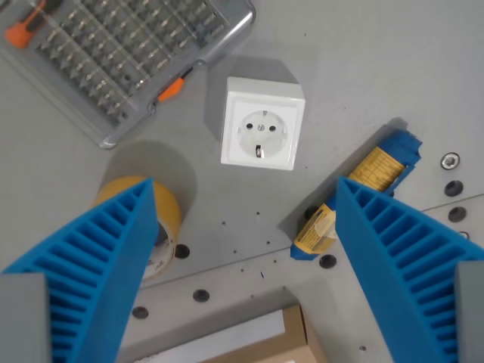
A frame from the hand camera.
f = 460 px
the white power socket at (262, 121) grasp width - 2.3 inches.
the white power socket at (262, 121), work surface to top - 2.0 inches.
